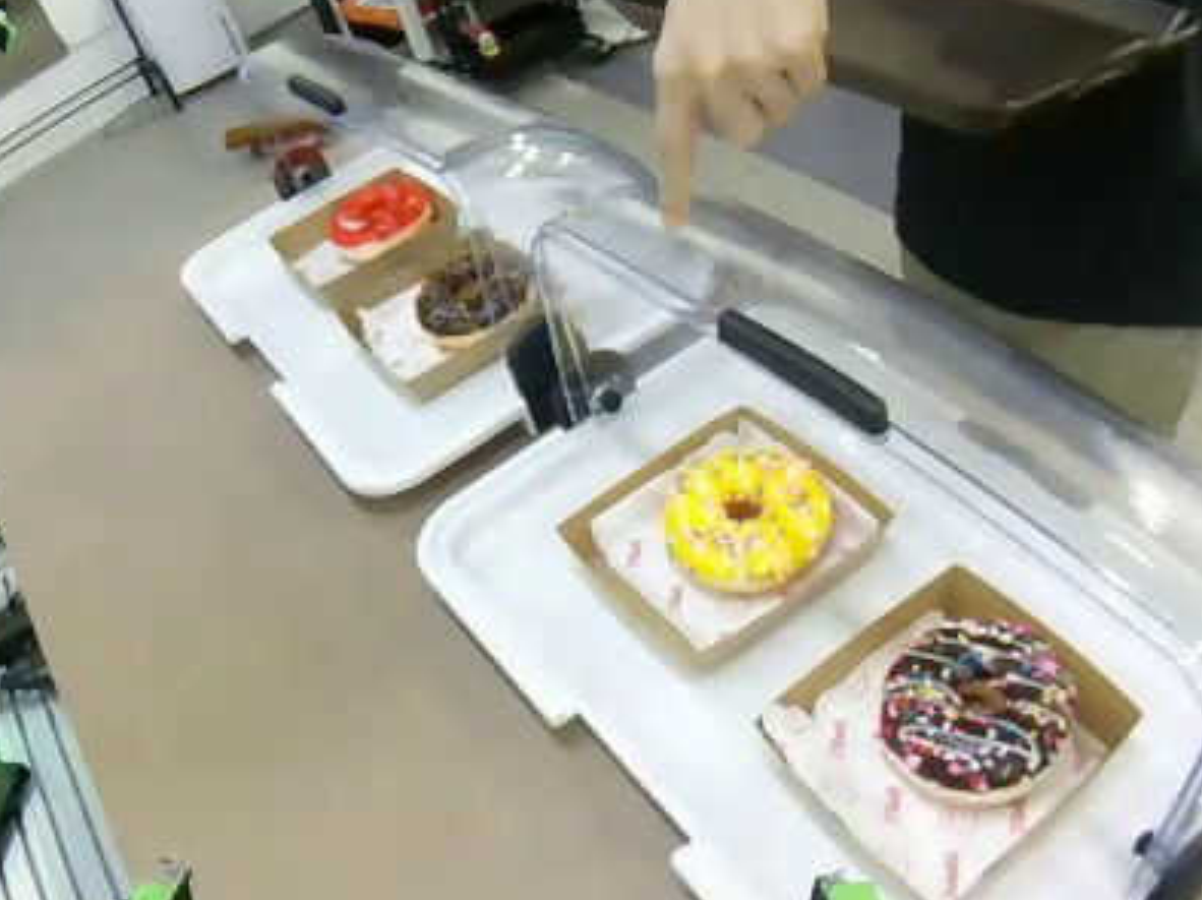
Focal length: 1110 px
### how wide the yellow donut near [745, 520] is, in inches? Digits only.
4

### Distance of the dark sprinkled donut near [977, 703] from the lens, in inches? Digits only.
18

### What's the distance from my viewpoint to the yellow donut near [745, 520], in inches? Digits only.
24

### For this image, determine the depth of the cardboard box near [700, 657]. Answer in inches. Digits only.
22

